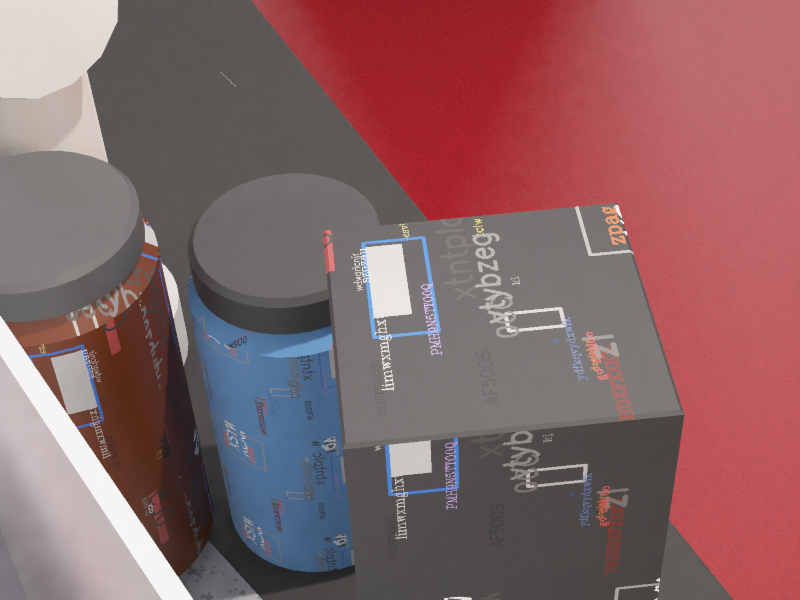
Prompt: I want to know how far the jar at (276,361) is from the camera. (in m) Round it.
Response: 0.43

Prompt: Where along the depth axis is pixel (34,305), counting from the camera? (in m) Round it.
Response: 0.40

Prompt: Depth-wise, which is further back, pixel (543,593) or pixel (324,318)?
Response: pixel (324,318)

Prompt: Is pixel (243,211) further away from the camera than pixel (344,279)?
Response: yep

